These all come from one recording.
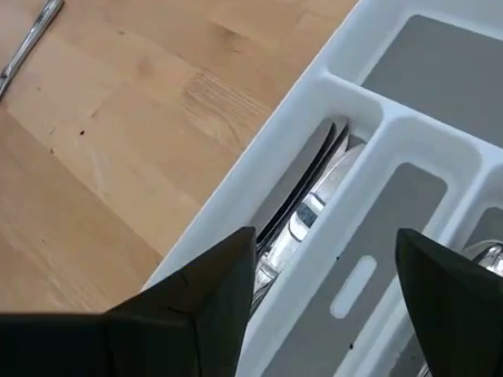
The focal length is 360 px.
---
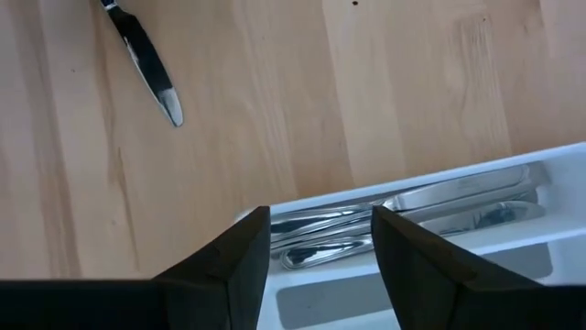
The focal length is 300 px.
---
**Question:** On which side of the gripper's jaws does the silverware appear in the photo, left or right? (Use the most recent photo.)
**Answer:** Left

